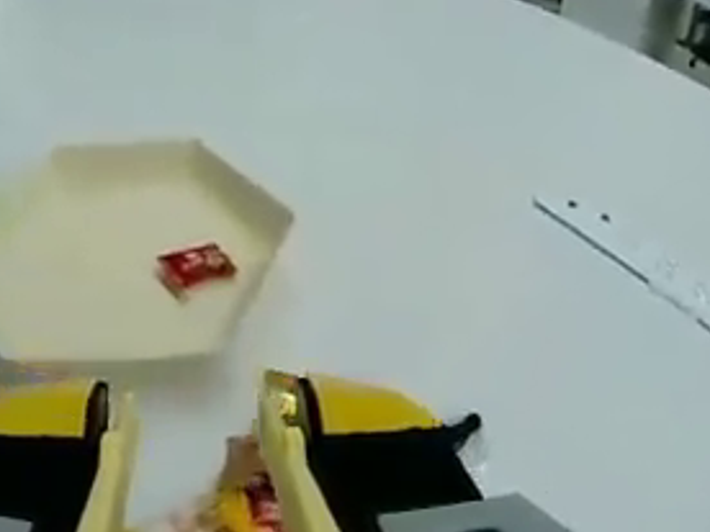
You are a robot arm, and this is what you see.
> whether the point at x=330, y=373 is farther from the viewer than the worktop near x=500, y=106
[A] No
[B] Yes
A
> For this image, determine the depth of the point at x=124, y=440. Answer in inches. Roughly is fine.
3 in
> Need depth of the point at x=304, y=343 from the camera.
[A] 9 in
[B] 12 in
B
> Seen from the camera, which is farther off, the point at x=325, y=122 or the point at x=276, y=271?
[A] the point at x=325, y=122
[B] the point at x=276, y=271
A
> Find the depth of the point at x=145, y=505.
[A] 4 in
[B] 1 in
[C] 9 in
[D] 2 in
C
> Is the point at x=490, y=6 less than 45 in away from where the picture was taken?
[A] No
[B] Yes
B
> What is the Euclidean distance between the point at x=276, y=271 and the worktop near x=500, y=106?
[A] 14 in
[B] 7 in
A
> How far is the point at x=325, y=122 to the point at x=304, y=343?
[A] 16 in
[B] 10 in
B
